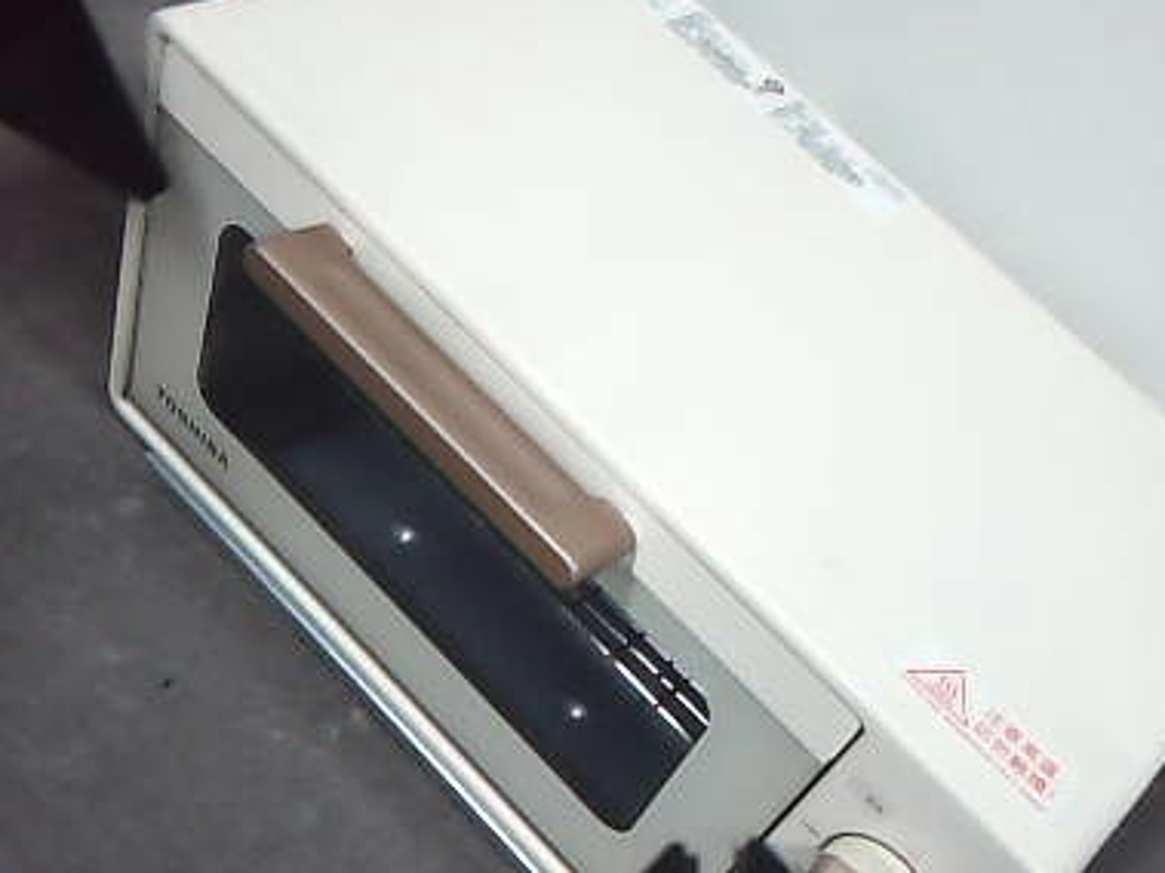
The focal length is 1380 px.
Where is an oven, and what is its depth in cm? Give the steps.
Pixel: (720, 370)
Edges: (149, 31), (1089, 862)
Span in the image = √((1089 - 149)² + (862 - 31)²) = 1255 px
Real span ≈ 36.5 cm
Depth = focal length · real span / span in the image = 1380 · 36.5 / 1255 = 40.1 cm
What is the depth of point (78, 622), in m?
0.509
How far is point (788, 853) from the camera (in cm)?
40.0
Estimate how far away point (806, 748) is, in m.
0.376
